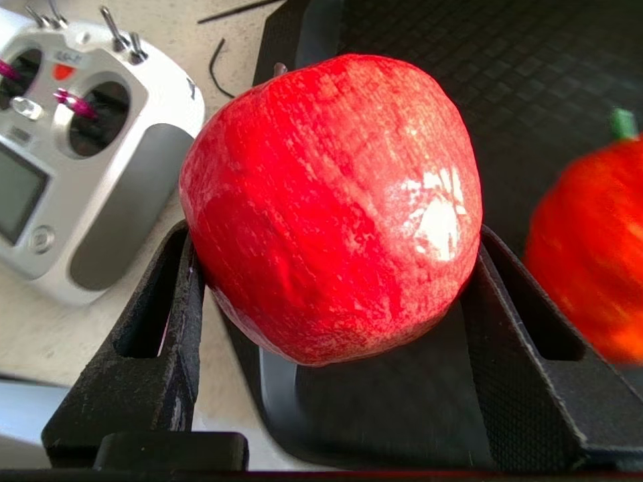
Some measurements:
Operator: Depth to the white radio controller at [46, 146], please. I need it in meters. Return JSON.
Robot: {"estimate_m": 0.262}
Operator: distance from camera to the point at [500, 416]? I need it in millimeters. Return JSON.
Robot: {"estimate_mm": 94}
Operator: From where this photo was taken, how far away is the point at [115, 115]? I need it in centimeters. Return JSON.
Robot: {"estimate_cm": 26.7}
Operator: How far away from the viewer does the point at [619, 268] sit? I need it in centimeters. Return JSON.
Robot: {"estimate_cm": 13.7}
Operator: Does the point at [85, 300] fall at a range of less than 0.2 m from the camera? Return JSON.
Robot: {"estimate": false}
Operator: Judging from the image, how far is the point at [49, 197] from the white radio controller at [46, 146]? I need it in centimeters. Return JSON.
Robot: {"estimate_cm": 3.5}
